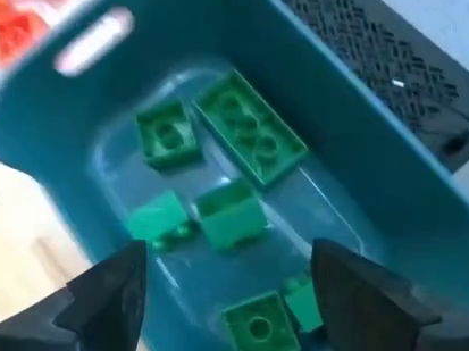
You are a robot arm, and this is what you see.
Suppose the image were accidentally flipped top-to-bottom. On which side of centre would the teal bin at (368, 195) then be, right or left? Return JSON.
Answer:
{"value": "right"}
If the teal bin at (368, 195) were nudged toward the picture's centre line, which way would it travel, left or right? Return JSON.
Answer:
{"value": "left"}
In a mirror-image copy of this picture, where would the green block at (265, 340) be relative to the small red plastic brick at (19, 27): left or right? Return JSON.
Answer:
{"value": "left"}
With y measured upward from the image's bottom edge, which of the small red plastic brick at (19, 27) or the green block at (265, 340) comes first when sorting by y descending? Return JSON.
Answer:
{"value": "the small red plastic brick"}
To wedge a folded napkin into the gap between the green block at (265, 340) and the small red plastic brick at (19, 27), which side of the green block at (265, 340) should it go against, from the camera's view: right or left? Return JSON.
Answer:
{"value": "left"}
